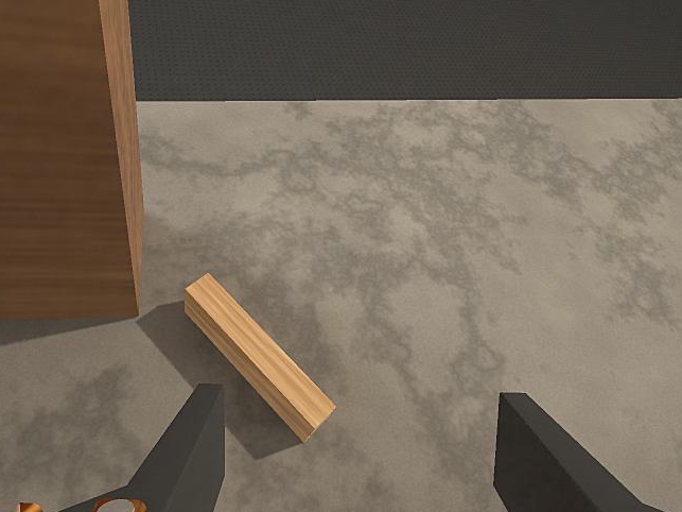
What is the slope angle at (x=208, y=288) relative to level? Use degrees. ~0°
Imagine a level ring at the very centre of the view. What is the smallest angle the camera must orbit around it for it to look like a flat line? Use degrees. ~54°
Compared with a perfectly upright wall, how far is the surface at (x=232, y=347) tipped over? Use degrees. ~1°
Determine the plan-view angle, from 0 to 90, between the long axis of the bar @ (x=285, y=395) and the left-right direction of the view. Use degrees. ~42°
